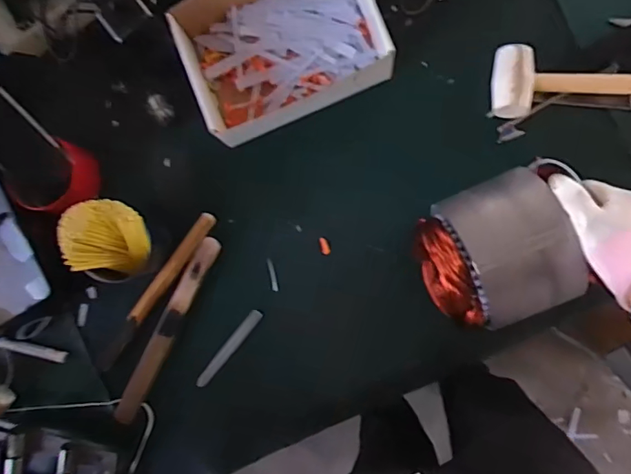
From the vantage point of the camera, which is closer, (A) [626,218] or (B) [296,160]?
(A) [626,218]

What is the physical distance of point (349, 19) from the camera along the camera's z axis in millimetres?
662

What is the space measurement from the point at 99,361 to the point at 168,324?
111 millimetres

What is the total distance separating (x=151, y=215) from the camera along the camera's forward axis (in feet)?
2.052

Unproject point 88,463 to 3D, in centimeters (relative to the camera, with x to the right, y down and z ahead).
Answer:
(-30.6, 30.4, 64.8)

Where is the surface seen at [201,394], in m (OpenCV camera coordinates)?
(-0.158, 0.218, 0.676)

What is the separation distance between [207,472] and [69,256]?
34.4 centimetres

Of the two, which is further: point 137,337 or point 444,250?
point 137,337

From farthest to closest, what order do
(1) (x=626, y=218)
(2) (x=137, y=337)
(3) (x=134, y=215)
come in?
1. (2) (x=137, y=337)
2. (3) (x=134, y=215)
3. (1) (x=626, y=218)

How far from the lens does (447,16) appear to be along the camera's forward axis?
673 millimetres

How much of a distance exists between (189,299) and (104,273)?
11.6cm

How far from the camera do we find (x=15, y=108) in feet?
2.014

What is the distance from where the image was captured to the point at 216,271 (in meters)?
0.674

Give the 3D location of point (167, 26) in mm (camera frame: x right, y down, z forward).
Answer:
(-183, -259, 615)

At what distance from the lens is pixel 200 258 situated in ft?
2.204

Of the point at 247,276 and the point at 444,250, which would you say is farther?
the point at 247,276

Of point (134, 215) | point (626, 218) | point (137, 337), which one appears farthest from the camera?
point (137, 337)

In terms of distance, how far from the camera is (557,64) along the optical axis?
0.646m

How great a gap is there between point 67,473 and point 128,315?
0.221 meters

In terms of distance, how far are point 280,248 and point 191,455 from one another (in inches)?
12.34

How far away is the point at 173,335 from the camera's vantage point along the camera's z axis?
67.1 cm

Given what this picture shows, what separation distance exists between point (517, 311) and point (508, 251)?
72 mm

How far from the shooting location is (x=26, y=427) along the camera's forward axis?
0.672 metres
